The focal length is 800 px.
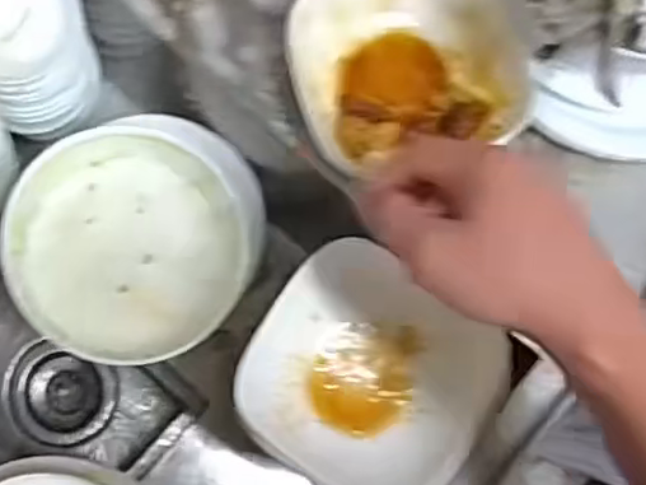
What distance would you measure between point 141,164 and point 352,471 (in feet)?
0.972

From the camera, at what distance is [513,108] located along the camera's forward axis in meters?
0.605

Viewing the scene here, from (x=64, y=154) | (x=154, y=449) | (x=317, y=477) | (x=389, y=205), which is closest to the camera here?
(x=389, y=205)

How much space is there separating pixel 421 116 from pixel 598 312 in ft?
0.828

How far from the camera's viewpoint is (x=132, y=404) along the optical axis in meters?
0.822

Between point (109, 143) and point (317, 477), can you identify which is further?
point (109, 143)

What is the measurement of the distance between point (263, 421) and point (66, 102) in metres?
0.345

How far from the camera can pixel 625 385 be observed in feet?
1.294

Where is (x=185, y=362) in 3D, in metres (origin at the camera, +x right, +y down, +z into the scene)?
(-0.134, 0.115, 0.750)

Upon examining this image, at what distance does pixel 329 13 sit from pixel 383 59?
0.054m

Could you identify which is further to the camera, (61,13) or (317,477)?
(61,13)

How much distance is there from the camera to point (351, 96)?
62.1 centimetres

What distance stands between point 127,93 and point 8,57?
0.172m

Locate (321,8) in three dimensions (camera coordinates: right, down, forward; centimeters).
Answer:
(-0.7, -16.6, 59.6)

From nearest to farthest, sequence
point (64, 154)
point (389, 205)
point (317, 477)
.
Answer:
point (389, 205)
point (317, 477)
point (64, 154)

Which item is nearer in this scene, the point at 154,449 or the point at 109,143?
the point at 109,143

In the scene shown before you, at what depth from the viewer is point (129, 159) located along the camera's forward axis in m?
0.653

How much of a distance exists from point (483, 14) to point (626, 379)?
1.055ft

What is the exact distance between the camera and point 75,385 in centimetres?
86.7

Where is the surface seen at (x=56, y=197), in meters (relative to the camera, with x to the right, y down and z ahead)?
(-0.221, -0.038, 0.634)

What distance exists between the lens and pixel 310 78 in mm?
593

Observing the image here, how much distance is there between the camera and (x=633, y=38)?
606 mm

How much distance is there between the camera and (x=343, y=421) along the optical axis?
22.75 inches
